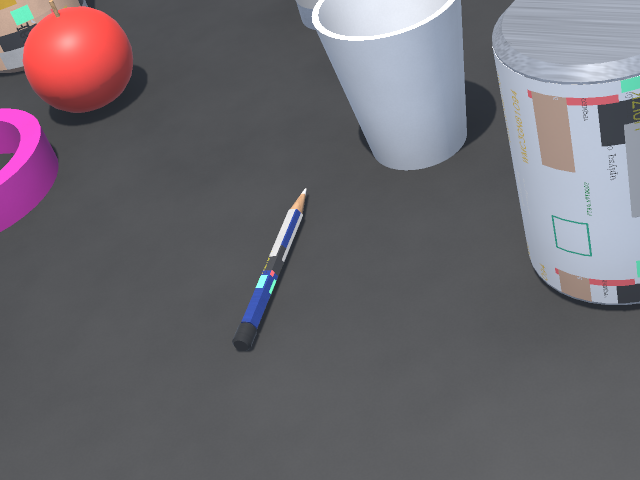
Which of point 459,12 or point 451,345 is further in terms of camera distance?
point 459,12

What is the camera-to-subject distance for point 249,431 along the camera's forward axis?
39.4 centimetres

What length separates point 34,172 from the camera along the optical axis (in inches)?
21.81

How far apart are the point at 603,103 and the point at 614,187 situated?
1.39 inches

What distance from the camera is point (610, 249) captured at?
37.1 cm

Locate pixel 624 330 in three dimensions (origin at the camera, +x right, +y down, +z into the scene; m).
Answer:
(0.115, 0.034, 0.384)

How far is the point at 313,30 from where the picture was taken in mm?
626

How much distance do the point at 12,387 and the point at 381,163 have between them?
0.665 feet

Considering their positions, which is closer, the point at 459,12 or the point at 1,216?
the point at 459,12

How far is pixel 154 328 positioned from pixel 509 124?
0.18 metres

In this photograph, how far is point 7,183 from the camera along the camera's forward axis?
539 mm

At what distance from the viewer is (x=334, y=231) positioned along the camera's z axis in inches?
18.64

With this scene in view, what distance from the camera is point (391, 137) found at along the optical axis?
480 mm

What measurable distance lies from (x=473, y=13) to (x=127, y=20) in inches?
9.94

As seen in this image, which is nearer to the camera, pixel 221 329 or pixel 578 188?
pixel 578 188

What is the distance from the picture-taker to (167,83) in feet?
2.05

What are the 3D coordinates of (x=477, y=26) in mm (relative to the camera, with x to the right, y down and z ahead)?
(90, -121, 579)
